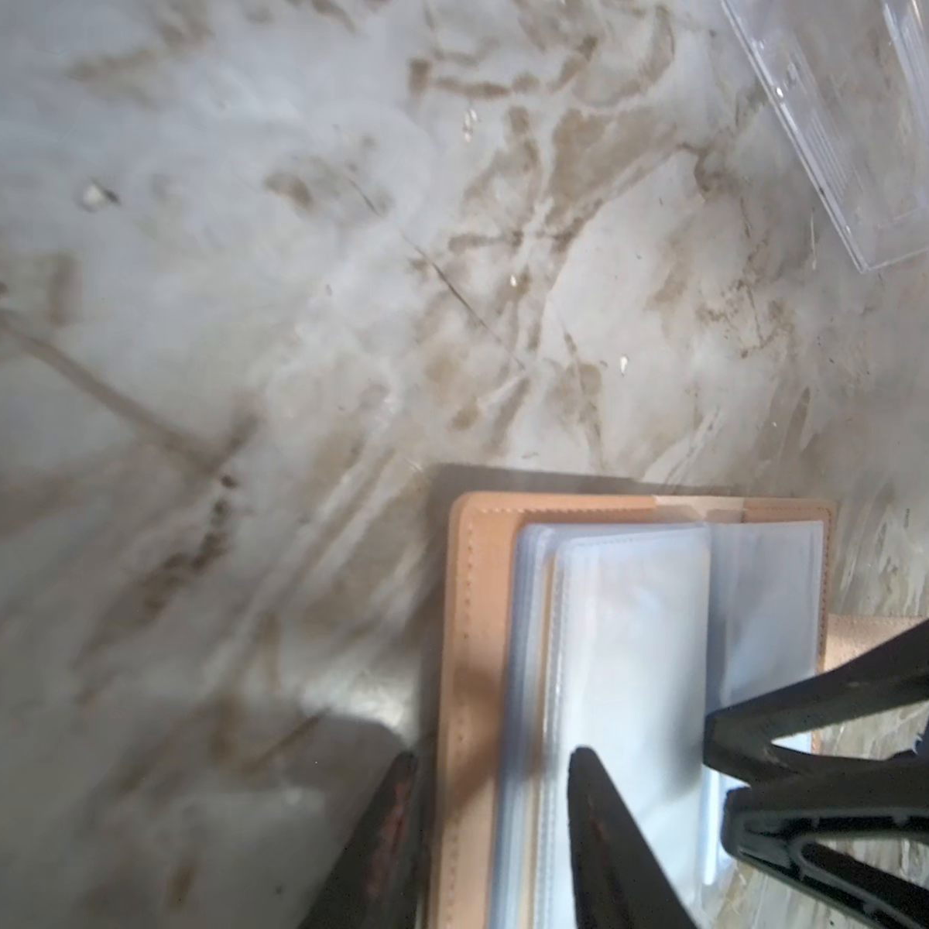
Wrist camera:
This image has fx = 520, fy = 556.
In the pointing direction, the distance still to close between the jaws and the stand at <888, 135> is 19.1 cm.
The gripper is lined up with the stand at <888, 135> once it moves 16.3 cm to the right and 11.1 cm up.
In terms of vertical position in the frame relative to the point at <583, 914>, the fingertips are further up.
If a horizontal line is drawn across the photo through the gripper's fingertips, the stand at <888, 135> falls above it.
